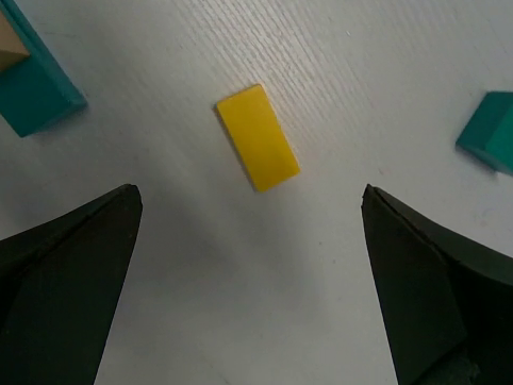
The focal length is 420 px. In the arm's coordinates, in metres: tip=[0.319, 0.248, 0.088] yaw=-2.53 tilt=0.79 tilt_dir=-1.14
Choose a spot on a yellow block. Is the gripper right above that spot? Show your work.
Yellow block: pixel (248, 115)
Where the gripper would land: (232, 165)
Gap right in the image: about 0.007 m
Gap up in the image: about 0.027 m
Image right, in the arm's axes = (cos(yaw), sin(yaw)) = (cos(-2.53), sin(-2.53)) = (-0.819, -0.574)
Image up, in the arm's axes = (-sin(yaw), cos(yaw)) = (0.574, -0.819)
Move = gap right * image right + gap up * image up = 0.007 * (-0.819, -0.574) + 0.027 * (0.574, -0.819) = (0.010, -0.026) m
Target = tip + move = (0.319, 0.248) + (0.010, -0.026) = (0.329, 0.222) m
Distance to move = sqrt(0.010^2 + (-0.026)^2) = 0.028 m
Lined up (within 0.02 m)? 0.028 >= 0.02, so no
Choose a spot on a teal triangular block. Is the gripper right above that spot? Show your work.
Teal triangular block: pixel (494, 136)
Where the gripper would land: (232, 165)
Gap right in the image: about 0.134 m
Gap up in the image: about 0.016 m
Image right, in the arm's axes = (cos(yaw), sin(yaw)) = (cos(-2.53), sin(-2.53)) = (-0.819, -0.574)
Image up, in the arm's axes = (-sin(yaw), cos(yaw)) = (0.574, -0.819)
Move = gap right * image right + gap up * image up = 0.134 * (-0.819, -0.574) + 0.016 * (0.574, -0.819) = (-0.101, -0.090) m
Target = tip + move = (0.319, 0.248) + (-0.101, -0.090) = (0.218, 0.158) m
Distance to move = sqrt((-0.101)^2 + (-0.090)^2) = 0.135 m
Lined up (within 0.02 m)? 0.135 >= 0.02, so no
